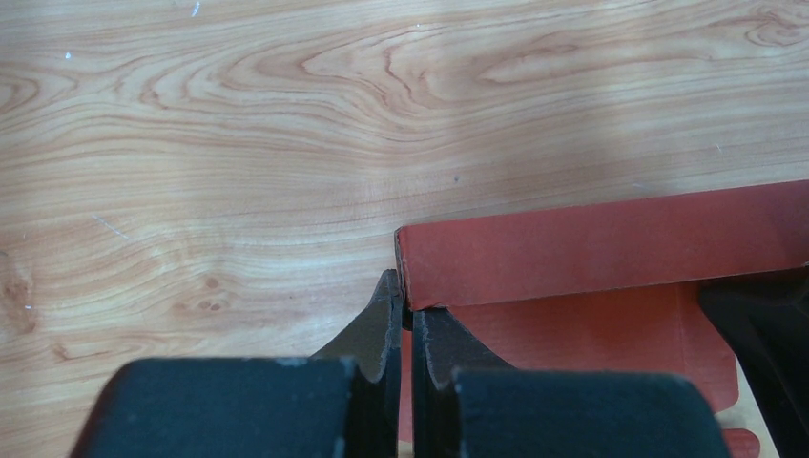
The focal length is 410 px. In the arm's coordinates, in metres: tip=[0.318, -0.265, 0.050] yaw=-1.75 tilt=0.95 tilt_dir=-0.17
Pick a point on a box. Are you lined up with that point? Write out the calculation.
Box: at (611, 246)
Where the gripper would land if it went straight down: (409, 276)
Gap right in the image ≈ 0.054 m
Gap up in the image ≈ 0.013 m
Image right, in the arm's axes = (cos(yaw), sin(yaw)) = (cos(-1.75), sin(-1.75)) = (-0.178, -0.984)
Image up, in the arm's axes = (-sin(yaw), cos(yaw)) = (0.984, -0.178)
Move = gap right * image right + gap up * image up = 0.054 * (-0.178, -0.984) + 0.013 * (0.984, -0.178) = (0.003, -0.055) m
New position = tip + move = (0.318, -0.265) + (0.003, -0.055) = (0.321, -0.320) m
Distance to move = sqrt(0.003^2 + (-0.055)^2) = 0.055 m
Lined up (within 0.02 m)? 0.055 >= 0.02, so no
